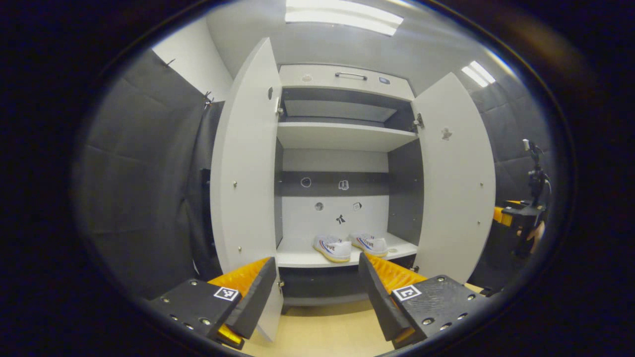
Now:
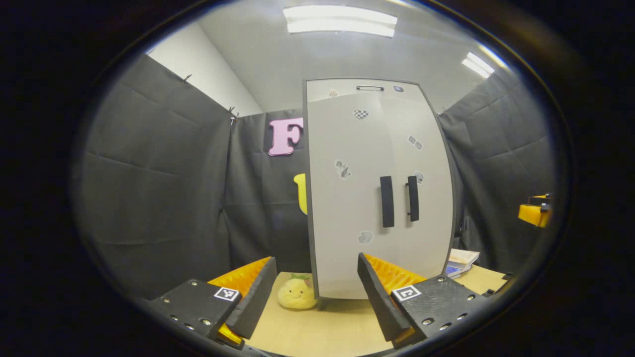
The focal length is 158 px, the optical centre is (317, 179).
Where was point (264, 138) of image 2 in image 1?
hidden
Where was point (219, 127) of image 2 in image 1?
[191, 112]
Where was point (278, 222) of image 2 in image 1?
hidden
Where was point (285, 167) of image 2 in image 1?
hidden
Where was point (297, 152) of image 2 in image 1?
hidden
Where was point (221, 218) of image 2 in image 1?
[183, 208]
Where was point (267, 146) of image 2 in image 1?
hidden
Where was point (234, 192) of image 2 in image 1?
[197, 181]
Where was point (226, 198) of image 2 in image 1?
[189, 187]
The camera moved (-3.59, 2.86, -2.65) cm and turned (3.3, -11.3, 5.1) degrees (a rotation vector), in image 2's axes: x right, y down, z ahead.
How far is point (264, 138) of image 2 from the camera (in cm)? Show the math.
Same point in image 1: hidden, so can't triangulate
Depth by eye ~ 111.6 cm
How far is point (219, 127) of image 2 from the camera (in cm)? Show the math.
Same point in image 1: (191, 112)
Lens distortion: too large to triangulate
Depth by eye ~ 104.3 cm
